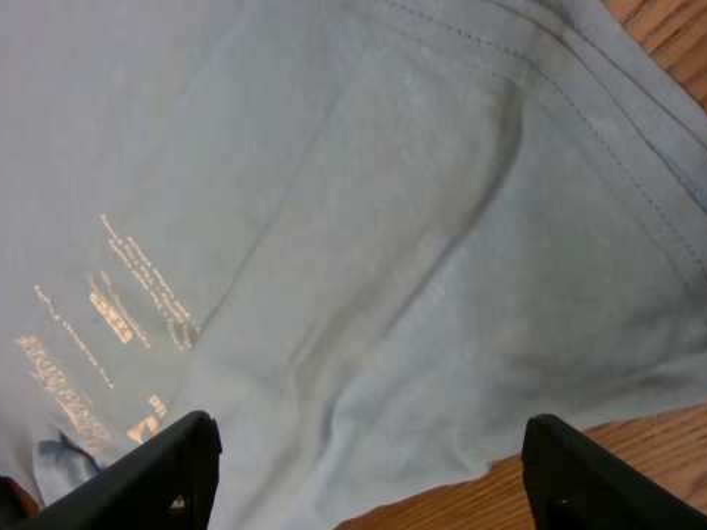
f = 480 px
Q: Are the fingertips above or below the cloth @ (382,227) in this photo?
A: below
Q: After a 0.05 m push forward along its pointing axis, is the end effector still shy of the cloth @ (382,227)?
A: yes
